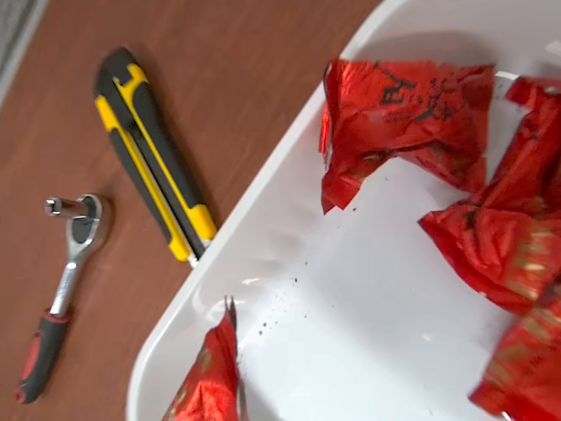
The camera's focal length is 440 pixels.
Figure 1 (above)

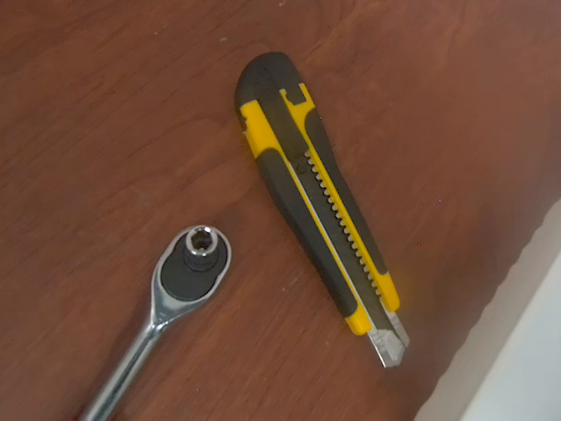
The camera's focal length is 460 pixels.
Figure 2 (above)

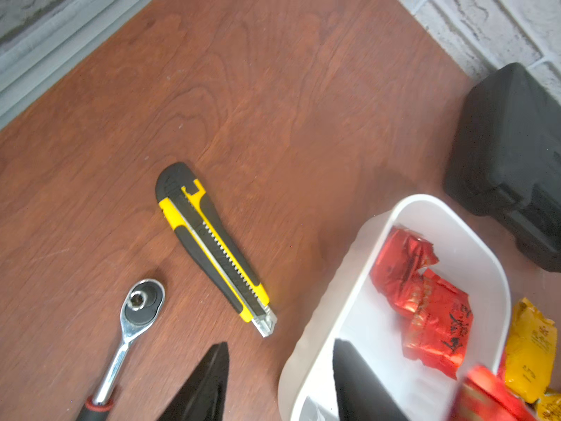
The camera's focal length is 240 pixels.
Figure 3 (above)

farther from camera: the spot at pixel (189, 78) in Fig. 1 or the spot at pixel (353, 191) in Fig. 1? spot at pixel (189, 78) in Fig. 1
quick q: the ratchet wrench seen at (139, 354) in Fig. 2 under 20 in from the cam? Yes
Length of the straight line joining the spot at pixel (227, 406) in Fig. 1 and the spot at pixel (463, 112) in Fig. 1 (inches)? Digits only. 5.3
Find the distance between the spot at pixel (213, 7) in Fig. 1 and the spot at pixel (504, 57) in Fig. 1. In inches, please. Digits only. 6.7
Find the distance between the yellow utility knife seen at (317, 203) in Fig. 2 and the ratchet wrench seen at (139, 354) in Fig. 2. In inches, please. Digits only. 3.9
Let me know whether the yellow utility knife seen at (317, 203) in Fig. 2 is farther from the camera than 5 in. Yes
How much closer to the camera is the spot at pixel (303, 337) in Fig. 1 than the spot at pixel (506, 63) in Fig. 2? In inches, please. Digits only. 2.8
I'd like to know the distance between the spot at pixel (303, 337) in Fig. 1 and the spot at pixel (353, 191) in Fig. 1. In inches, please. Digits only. 3.4
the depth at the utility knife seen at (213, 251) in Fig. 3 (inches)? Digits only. 8.1
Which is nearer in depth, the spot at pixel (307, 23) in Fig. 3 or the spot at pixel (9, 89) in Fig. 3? spot at pixel (9, 89) in Fig. 3
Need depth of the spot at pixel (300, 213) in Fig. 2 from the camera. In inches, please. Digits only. 9.3
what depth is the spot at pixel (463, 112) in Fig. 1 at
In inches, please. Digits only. 6.9
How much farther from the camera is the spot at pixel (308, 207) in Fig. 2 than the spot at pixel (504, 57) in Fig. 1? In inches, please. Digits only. 1.7
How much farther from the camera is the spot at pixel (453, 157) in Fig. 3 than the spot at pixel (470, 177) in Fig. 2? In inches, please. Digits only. 2.4
